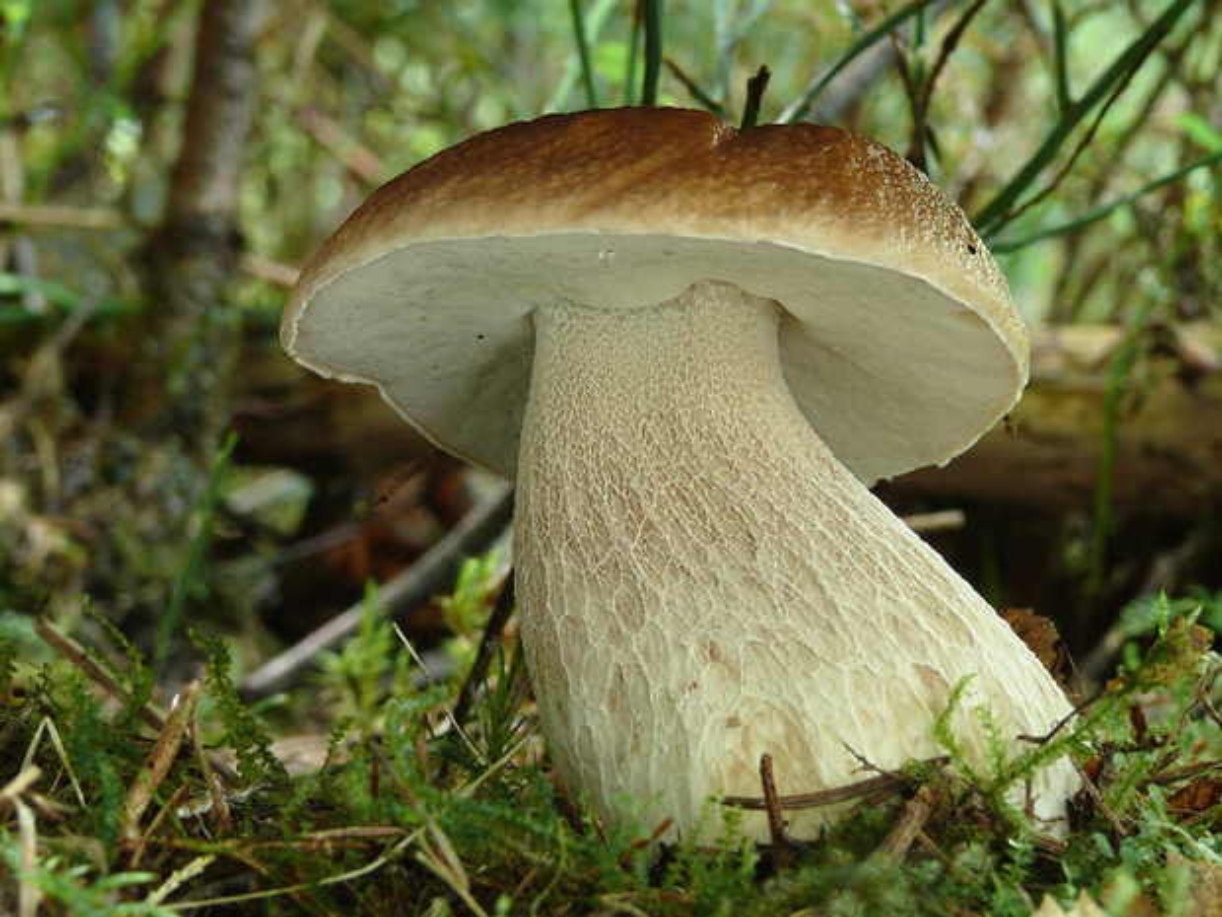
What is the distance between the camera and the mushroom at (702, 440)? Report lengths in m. 0.21 meters.
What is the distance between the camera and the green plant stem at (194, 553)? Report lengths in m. 0.22 meters.
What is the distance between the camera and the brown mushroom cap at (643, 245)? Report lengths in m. 0.19 meters.
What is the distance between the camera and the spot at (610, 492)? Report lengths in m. 0.21 meters.
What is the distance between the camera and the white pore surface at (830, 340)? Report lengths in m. 0.23 meters.
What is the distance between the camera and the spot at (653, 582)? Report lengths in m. 0.19 meters.
